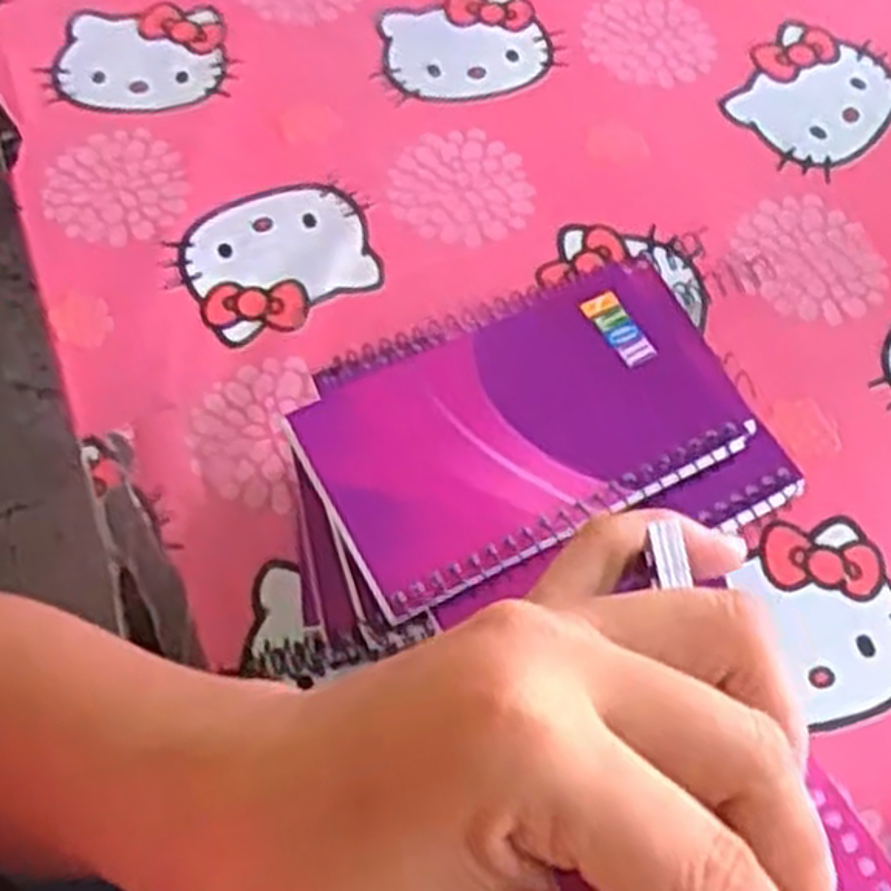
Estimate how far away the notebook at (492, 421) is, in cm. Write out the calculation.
Edge pixels: (329, 521), (700, 337)
True size ~ 13.8 cm
Size in the image = sqrt((700 - 329)**2 + (521 - 337)**2) = 414 px
Focal length ~ 1160 px
Distance = focal length * true size / size in the image = 1160 * 13.8 / 414 = 38.7 cm
